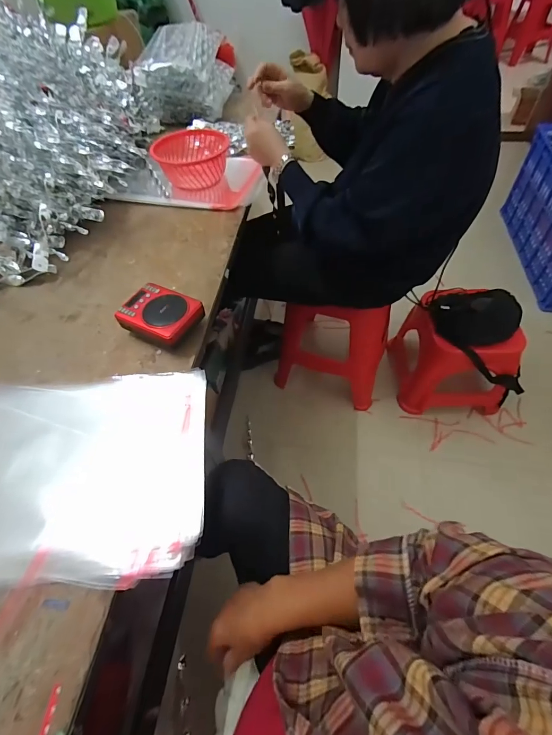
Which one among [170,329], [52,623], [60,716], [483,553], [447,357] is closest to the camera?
[483,553]

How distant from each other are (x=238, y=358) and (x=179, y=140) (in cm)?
64.1

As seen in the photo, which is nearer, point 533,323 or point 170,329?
point 170,329

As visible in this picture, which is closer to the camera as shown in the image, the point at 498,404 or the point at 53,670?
the point at 53,670

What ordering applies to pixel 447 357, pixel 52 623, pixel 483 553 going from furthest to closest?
pixel 447 357
pixel 52 623
pixel 483 553

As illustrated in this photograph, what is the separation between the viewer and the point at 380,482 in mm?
1127

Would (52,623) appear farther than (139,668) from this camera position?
No

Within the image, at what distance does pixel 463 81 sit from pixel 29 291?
2.863 feet

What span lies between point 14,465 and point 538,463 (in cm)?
144.5

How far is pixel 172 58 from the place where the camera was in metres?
1.007

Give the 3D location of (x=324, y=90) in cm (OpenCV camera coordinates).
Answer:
(32.7, -186.3, 230.4)

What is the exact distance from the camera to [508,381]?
111.7cm

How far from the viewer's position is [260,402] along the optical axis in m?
1.424

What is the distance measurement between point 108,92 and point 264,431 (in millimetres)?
1213

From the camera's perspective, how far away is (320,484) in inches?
55.31

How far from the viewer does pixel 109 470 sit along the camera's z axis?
1.469ft

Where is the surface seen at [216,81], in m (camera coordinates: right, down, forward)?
(-0.200, -0.964, 1.154)

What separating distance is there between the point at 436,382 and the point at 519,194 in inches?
55.64

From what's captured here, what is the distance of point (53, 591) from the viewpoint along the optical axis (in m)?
0.371

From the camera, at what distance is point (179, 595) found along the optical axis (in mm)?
851

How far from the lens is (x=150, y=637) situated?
32.75 inches

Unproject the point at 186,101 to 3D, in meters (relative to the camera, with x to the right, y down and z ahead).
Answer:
(-0.281, -0.833, 1.069)

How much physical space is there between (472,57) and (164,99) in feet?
2.997
